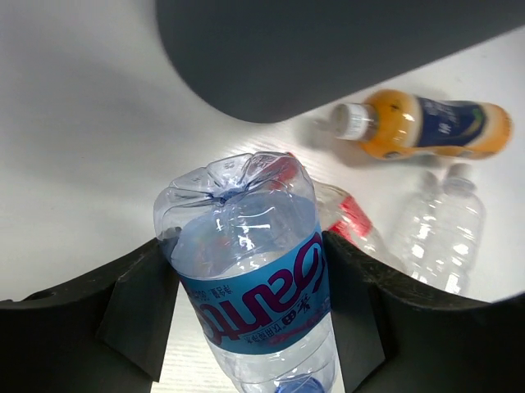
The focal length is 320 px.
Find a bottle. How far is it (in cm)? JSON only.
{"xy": [238, 228], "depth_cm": 10.5}
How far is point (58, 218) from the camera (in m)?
0.200
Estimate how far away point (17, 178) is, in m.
0.191
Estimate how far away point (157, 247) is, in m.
0.118
